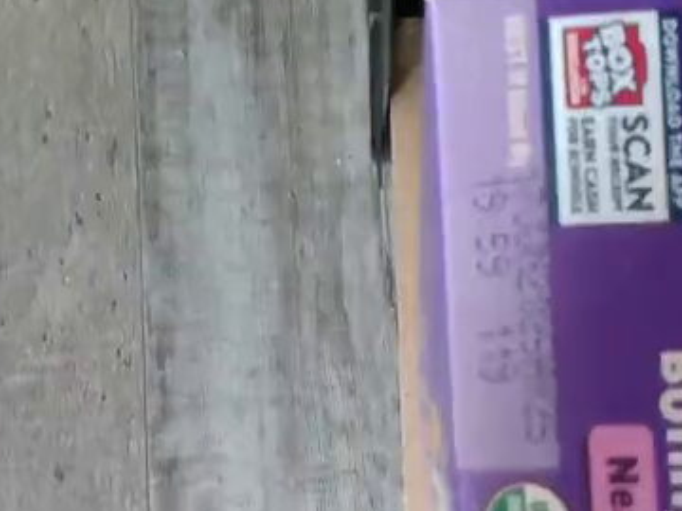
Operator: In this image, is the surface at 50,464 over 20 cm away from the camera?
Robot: Yes.
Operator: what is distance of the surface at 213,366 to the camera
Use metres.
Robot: 0.406 m.
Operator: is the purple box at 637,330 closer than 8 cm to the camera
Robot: No.
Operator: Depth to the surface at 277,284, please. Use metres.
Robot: 0.408 m.
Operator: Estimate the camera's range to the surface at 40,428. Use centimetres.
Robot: 40.4 cm.
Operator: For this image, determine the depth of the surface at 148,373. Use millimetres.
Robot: 406 mm.
